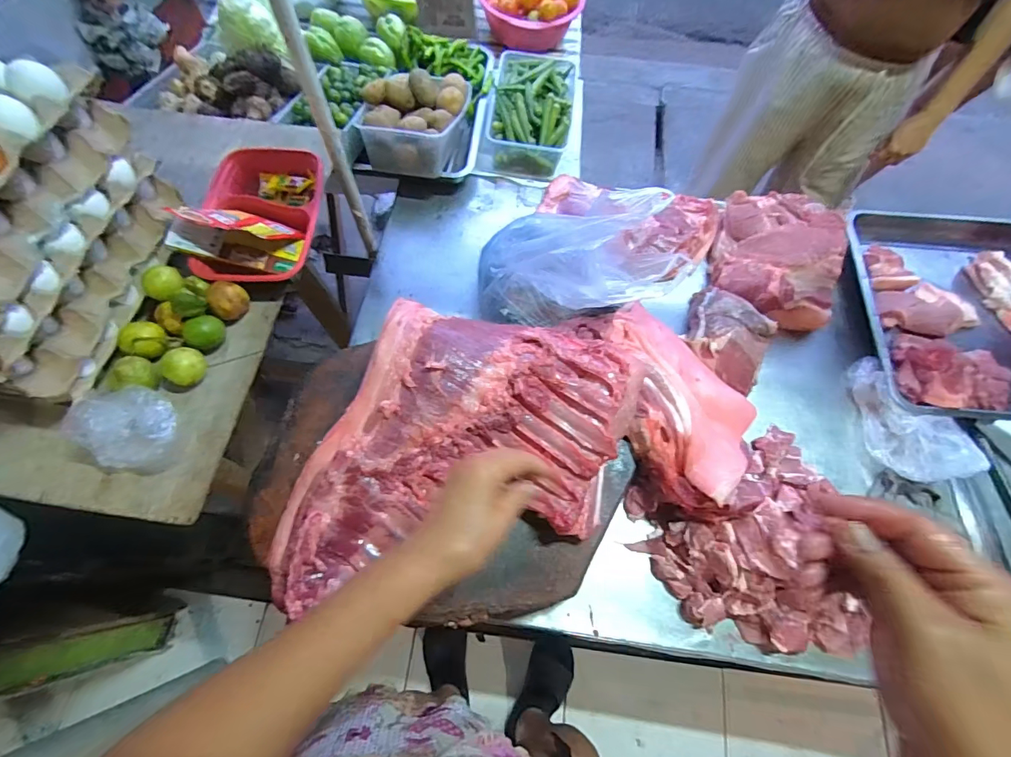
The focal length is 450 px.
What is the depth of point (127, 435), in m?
0.46
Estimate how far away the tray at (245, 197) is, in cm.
61.2
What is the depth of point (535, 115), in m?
0.86
